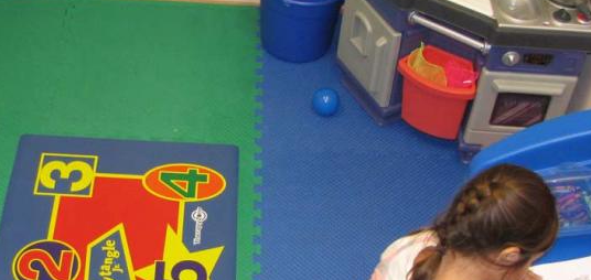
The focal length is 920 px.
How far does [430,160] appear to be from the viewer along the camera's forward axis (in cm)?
346

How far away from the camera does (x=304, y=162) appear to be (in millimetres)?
3393

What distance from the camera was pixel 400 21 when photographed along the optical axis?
3236mm

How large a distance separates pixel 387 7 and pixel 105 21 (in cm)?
134

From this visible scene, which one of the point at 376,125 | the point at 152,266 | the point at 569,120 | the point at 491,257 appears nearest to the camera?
the point at 491,257

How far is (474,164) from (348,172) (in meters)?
1.03

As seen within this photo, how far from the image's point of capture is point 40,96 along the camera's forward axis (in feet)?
11.6

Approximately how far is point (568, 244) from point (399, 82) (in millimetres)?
1368

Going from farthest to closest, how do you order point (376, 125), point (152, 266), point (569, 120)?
point (376, 125)
point (152, 266)
point (569, 120)

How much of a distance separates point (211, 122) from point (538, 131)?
4.85 feet

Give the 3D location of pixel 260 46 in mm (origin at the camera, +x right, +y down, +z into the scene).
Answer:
(-150, -398, 3960)

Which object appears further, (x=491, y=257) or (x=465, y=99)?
(x=465, y=99)

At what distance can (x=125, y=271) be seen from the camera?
2899mm

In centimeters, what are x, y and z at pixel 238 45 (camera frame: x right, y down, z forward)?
(-24, -40, 394)

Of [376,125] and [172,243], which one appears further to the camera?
[376,125]

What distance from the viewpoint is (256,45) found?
3.96m

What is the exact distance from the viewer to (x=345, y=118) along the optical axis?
3.62 meters

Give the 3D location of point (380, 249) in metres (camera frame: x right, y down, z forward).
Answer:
(0.28, 0.37, 3.10)

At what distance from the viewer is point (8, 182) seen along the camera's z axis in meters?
3.16

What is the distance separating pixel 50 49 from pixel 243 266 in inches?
55.7

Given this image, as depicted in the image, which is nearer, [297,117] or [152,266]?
[152,266]

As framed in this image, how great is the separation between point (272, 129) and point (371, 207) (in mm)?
532

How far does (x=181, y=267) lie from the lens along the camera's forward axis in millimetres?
2939
